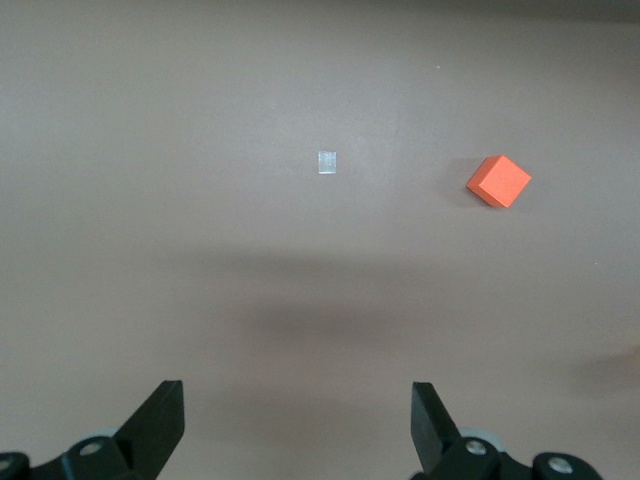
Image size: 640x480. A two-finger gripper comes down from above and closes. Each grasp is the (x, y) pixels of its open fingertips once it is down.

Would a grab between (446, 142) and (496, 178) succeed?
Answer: No

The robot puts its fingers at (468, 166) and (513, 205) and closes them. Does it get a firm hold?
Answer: Yes

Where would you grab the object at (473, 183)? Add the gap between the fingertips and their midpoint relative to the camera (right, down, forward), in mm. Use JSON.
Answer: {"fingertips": [[473, 204], [515, 159]], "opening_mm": 80, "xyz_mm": [232, -84, 522]}

